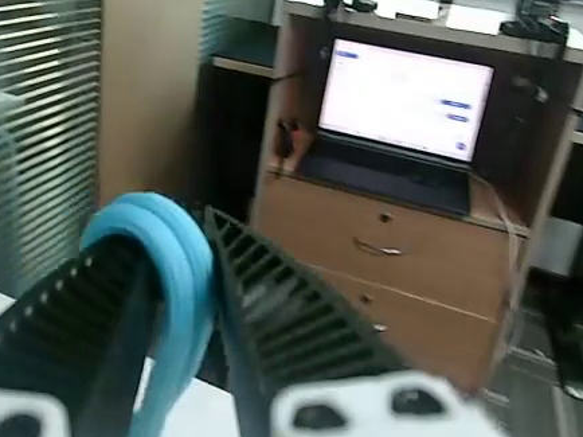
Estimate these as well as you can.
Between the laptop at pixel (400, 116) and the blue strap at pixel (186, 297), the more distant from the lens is the laptop.
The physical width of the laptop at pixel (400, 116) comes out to 404 mm.
